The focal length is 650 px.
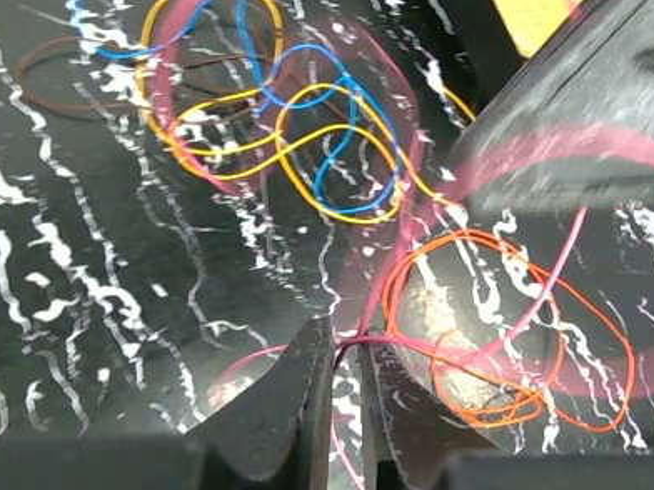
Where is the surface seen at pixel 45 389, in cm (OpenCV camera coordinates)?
(-16.0, 8.2, 37.5)

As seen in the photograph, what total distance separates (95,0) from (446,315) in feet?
1.054

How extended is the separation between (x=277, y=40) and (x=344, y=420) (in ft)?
0.890

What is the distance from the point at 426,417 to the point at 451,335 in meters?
0.378

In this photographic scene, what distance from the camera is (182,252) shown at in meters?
0.417

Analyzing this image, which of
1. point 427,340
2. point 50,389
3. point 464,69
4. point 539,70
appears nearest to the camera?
point 539,70

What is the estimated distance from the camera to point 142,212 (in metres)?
0.416

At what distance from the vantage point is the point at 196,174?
0.432 meters

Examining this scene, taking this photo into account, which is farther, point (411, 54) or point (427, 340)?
point (411, 54)

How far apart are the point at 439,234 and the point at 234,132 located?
0.536ft

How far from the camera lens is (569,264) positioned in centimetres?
50.5

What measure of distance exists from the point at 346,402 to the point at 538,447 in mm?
150

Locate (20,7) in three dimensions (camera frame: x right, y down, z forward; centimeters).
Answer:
(-19.6, -15.2, 42.5)

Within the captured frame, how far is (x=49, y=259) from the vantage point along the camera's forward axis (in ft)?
1.289

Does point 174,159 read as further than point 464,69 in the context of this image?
No

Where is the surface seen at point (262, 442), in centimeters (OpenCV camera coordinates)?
(-0.8, 2.5, 8.1)

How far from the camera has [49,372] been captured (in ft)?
1.240

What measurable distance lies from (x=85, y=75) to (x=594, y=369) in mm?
420

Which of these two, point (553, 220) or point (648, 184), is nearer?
point (648, 184)

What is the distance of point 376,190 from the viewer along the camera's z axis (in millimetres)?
469

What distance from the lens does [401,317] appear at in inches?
17.76

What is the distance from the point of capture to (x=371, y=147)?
1.562ft

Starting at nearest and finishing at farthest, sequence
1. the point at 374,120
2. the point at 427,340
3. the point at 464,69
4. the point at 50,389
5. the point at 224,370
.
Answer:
the point at 50,389 → the point at 224,370 → the point at 427,340 → the point at 374,120 → the point at 464,69
